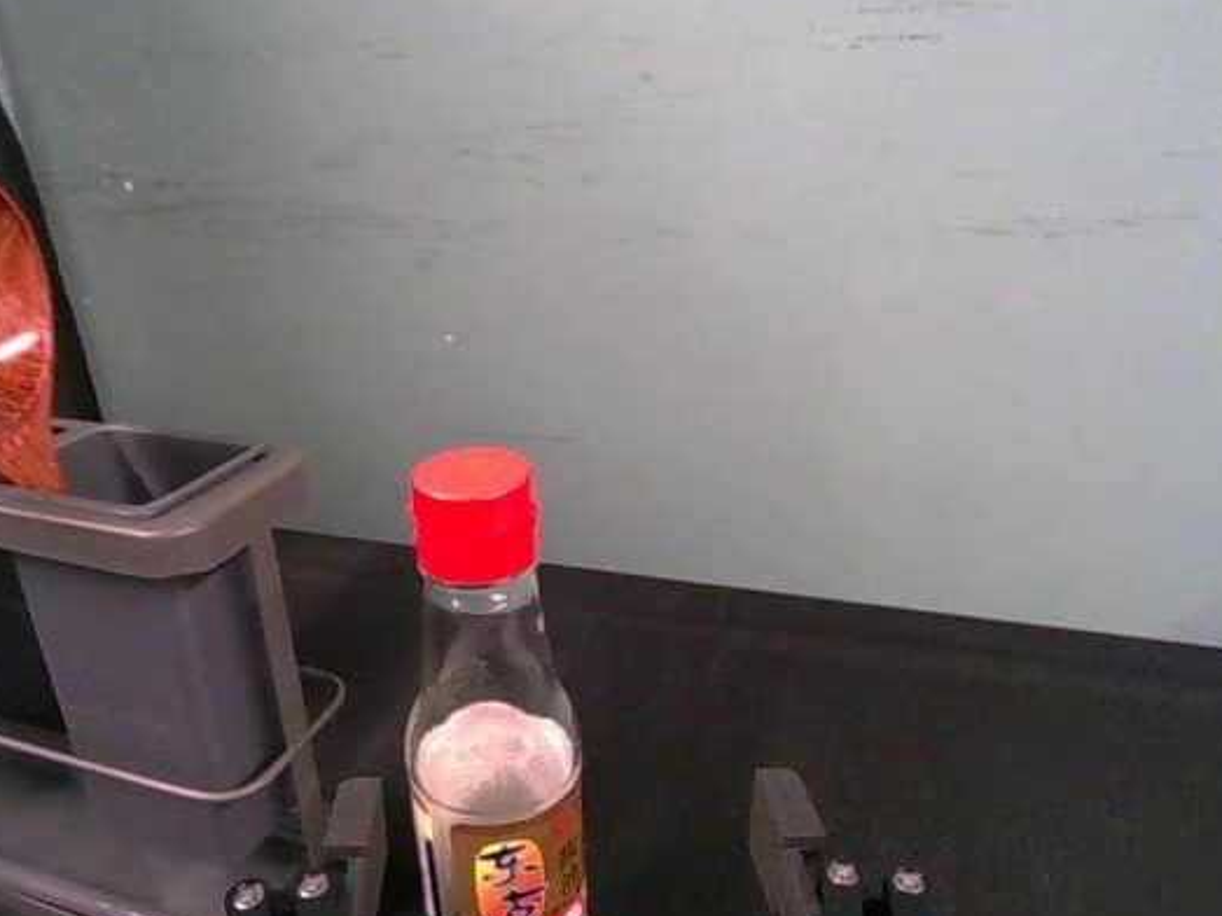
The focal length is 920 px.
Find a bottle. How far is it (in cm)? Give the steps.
Pixel: (501, 837)
Endpoints: (407, 734), (574, 716)
Apparent size = √((574 − 407)² + (734 − 716)²) = 168 px
Real size ≈ 4.4 cm
Depth = focal length × real size ÷ apparent size = 920 × 4.4 ÷ 168 = 24.1 cm
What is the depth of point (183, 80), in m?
0.82
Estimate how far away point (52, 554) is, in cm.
22.9
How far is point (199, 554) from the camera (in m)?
0.22
